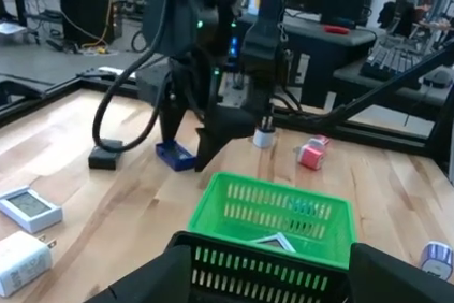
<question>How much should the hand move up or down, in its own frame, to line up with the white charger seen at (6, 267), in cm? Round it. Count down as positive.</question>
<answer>+9</answer>
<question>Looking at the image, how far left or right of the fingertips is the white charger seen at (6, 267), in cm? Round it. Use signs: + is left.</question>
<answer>+19</answer>
